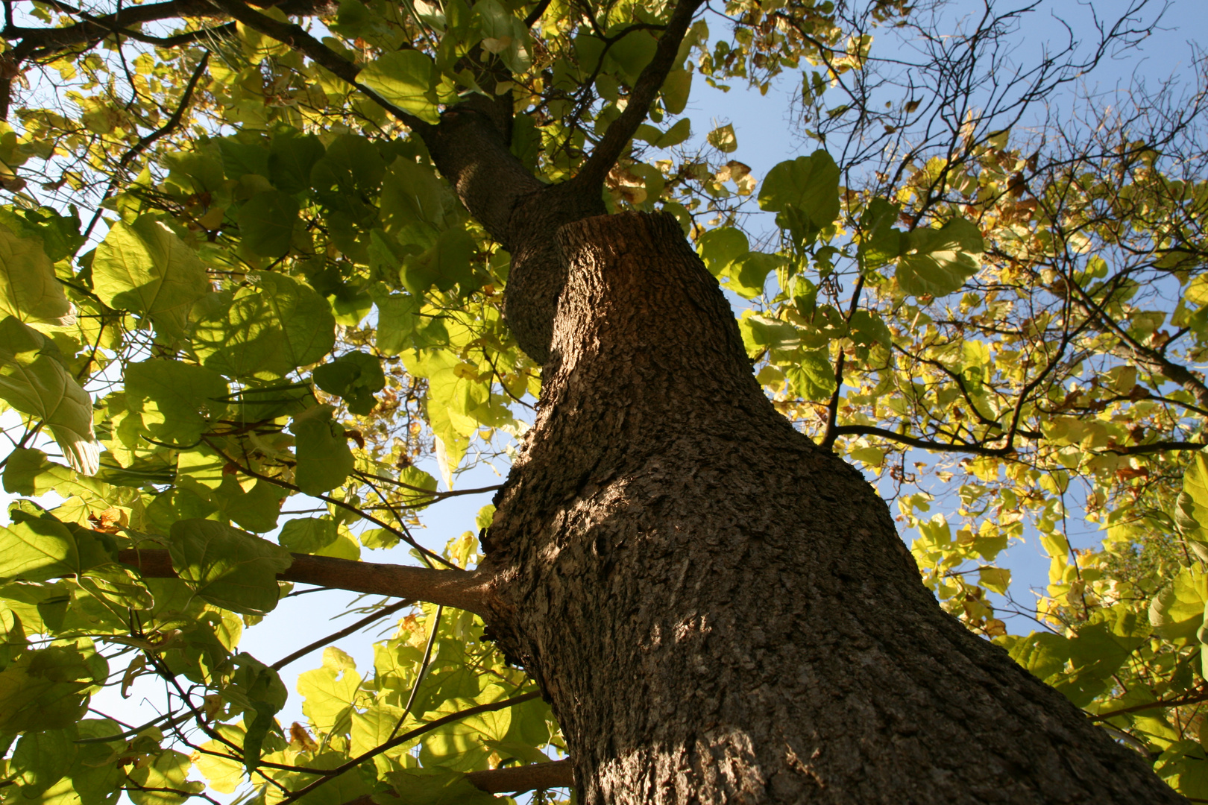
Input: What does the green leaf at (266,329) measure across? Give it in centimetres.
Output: 18.2 cm
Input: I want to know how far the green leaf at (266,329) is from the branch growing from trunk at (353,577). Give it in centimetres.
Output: 39.9 cm
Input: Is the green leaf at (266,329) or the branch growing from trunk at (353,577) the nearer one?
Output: The branch growing from trunk
